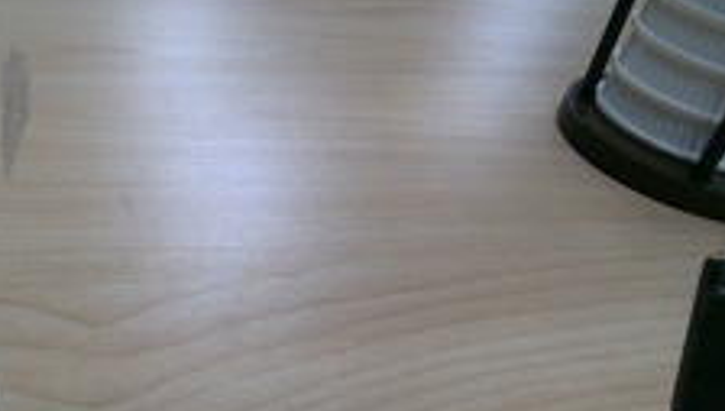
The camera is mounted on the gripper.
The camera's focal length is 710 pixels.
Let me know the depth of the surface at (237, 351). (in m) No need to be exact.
0.17 metres

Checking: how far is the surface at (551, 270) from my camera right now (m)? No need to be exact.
0.23 metres

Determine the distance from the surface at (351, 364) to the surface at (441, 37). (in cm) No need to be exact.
26 centimetres

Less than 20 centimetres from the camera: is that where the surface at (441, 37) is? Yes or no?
no

